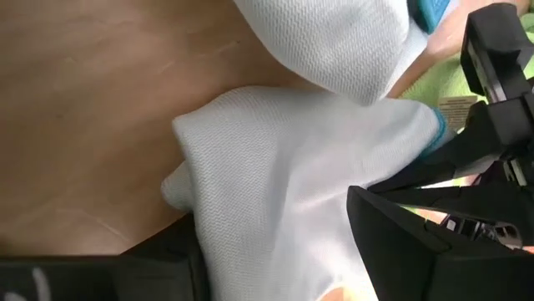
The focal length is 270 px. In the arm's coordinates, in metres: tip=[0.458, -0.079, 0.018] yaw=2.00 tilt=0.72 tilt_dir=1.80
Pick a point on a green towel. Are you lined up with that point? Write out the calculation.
Green towel: at (442, 83)
Spot straight below the gripper: (293, 200)
Gap right in the image ≈ 0.128 m
Gap up in the image ≈ 0.028 m
Image right, in the arm's axes = (cos(yaw), sin(yaw)) = (cos(2.00), sin(2.00)) = (-0.416, 0.909)
Image up, in the arm's axes = (-sin(yaw), cos(yaw)) = (-0.909, -0.416)
Move = gap right × image right + gap up × image up = 0.128 × (-0.416, 0.909) + 0.028 × (-0.909, -0.416) = (-0.079, 0.105) m
Goal = tip + move = (0.458, -0.079) + (-0.079, 0.105) = (0.379, 0.026) m
Length of the move = √((-0.079)² + 0.105²) = 0.131 m
Lined up (within 0.02 m)? 0.131 ≥ 0.02, so no
